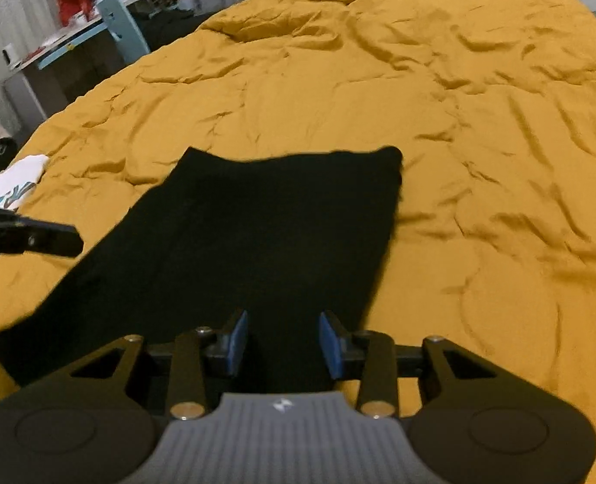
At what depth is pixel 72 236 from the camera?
0.231 m

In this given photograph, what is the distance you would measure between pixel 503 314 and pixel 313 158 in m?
0.218

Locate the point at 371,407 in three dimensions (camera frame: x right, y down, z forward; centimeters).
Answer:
(1.5, 3.3, 5.8)

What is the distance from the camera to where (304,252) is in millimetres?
238

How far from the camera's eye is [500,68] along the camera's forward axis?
414 mm

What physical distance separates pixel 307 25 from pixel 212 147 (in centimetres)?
46.9

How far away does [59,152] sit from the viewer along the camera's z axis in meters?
0.530

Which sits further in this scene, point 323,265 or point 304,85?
point 304,85

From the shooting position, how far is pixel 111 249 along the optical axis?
0.267 m

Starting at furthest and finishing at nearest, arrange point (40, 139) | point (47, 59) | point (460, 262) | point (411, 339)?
point (47, 59), point (40, 139), point (460, 262), point (411, 339)

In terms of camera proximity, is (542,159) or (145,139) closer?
(542,159)

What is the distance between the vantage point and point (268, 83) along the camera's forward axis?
1.693 ft

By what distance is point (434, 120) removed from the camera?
15.10 inches

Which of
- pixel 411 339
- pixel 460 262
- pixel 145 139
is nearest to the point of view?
pixel 411 339

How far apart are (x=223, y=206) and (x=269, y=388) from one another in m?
0.171

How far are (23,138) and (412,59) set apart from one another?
2.511m

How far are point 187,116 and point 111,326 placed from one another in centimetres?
39.2

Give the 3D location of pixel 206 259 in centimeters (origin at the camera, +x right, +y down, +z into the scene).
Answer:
(-7.1, 1.4, 24.5)

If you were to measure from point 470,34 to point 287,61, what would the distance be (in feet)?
1.221

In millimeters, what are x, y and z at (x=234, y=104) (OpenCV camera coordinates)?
(-101, -223, 485)

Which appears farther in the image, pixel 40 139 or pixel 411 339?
pixel 40 139

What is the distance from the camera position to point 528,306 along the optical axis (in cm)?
20.3

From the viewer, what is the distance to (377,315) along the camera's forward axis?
0.748 ft
